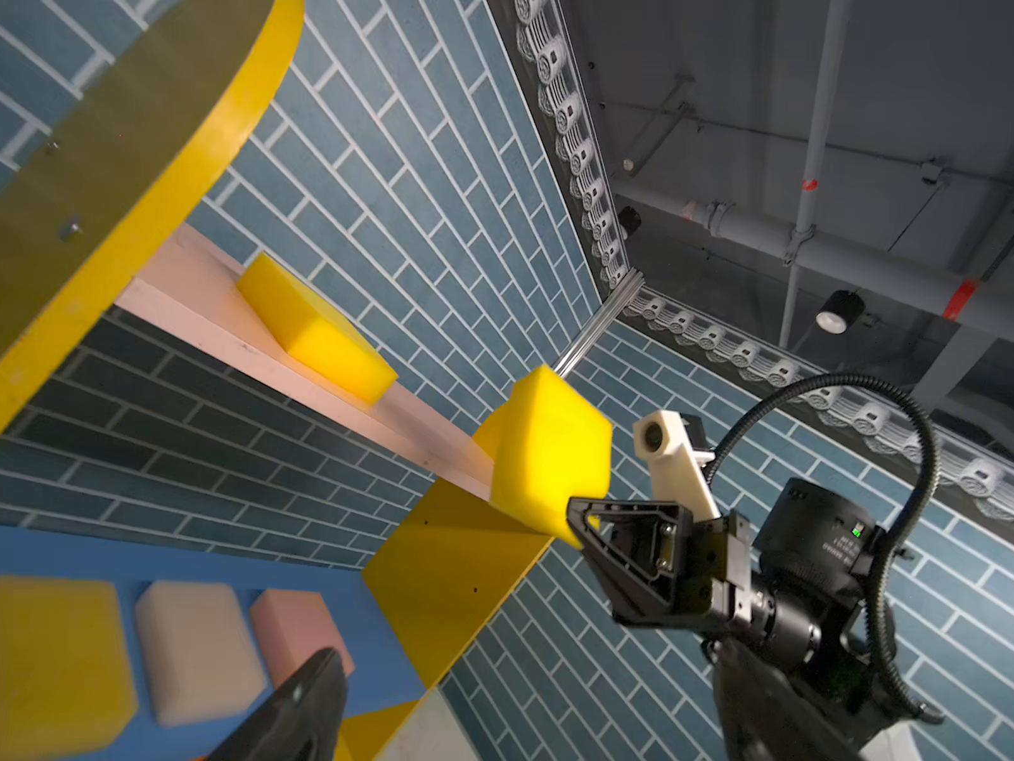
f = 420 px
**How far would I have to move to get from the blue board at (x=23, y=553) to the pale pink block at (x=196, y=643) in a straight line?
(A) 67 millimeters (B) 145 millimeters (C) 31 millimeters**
B

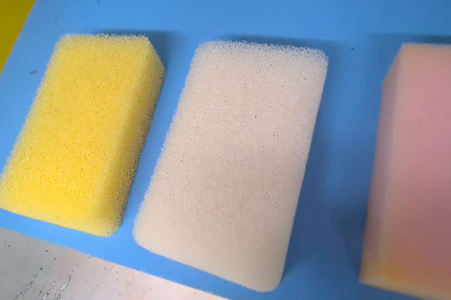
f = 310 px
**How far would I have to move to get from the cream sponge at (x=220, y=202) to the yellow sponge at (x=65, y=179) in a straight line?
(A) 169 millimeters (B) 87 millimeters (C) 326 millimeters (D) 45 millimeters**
B

